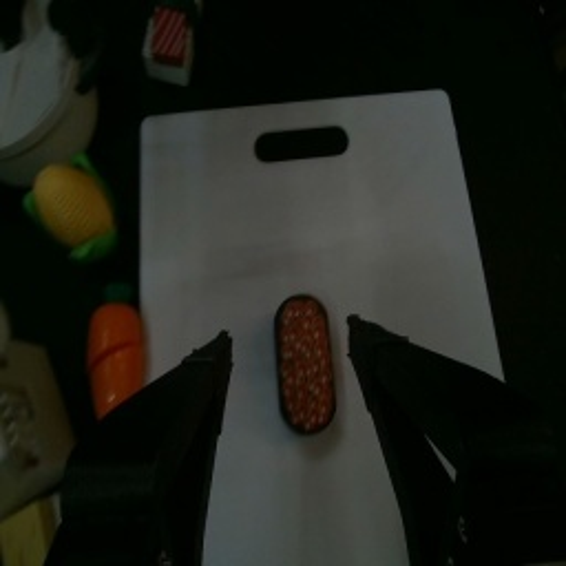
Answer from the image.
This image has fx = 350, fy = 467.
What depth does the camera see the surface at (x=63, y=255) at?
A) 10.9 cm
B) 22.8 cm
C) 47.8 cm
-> B
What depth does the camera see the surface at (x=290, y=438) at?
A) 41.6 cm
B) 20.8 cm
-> B
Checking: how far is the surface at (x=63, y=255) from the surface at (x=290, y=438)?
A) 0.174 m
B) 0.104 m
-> A
